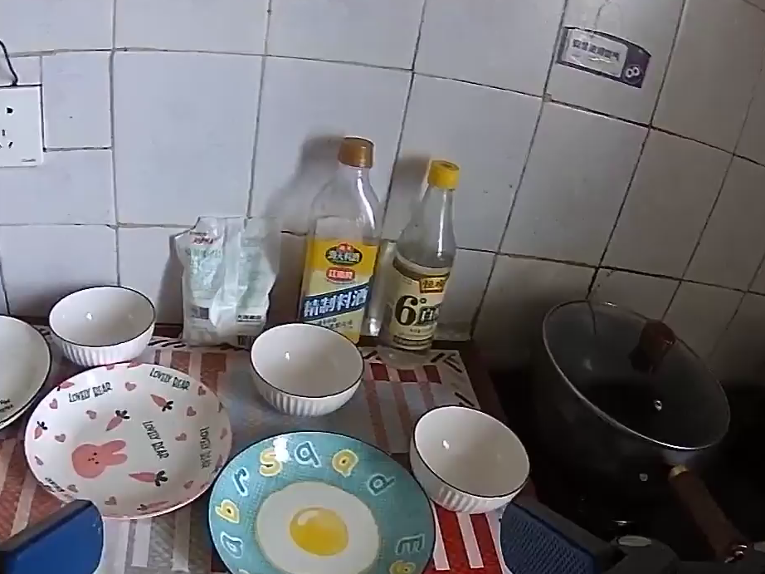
For the pink bunny plate at pixel (129, 439) to come late in a sideways sweep across the picture, which side should the sweep start on, right or left?
A. left
B. right
B.
If the image were flipped top to bottom before planning, on which side, right or left, would the lidded black pot at pixel (634, 385) appear?
A. left
B. right
B.
